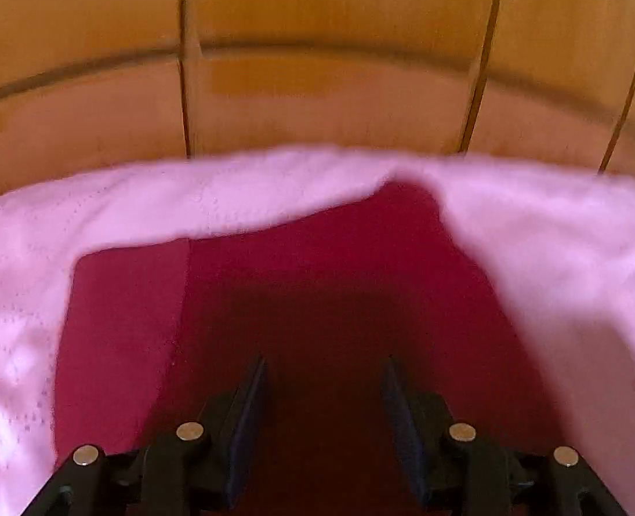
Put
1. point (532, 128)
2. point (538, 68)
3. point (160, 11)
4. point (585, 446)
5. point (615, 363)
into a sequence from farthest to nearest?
point (532, 128) > point (538, 68) > point (160, 11) > point (615, 363) > point (585, 446)

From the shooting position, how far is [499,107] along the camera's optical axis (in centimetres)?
46.3

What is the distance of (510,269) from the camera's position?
0.918 feet

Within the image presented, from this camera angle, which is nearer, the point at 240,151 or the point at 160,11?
the point at 160,11

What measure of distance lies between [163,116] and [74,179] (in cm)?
14.0

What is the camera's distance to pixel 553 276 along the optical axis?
0.275 meters

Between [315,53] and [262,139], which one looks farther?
[262,139]

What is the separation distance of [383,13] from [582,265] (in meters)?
0.369

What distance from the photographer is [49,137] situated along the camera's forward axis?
37.1cm

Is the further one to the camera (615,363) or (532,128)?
(532,128)

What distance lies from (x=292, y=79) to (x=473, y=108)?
0.267m

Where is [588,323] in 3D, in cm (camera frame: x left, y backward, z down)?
(-23.0, -23.5, 5.3)

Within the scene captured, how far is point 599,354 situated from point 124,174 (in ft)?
1.668

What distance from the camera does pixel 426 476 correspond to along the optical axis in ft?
0.219

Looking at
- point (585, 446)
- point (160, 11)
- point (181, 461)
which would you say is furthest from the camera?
point (160, 11)

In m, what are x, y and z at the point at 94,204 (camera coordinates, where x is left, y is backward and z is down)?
(0.233, -0.319, -0.058)

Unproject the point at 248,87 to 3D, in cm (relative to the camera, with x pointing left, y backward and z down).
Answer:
(8.6, -40.6, -21.5)

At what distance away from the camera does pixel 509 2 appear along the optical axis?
344 mm

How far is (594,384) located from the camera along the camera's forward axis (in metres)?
0.191

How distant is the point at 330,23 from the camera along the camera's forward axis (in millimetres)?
363

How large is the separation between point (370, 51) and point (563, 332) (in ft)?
1.250

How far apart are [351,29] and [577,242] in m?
0.368

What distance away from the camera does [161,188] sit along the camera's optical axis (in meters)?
0.344
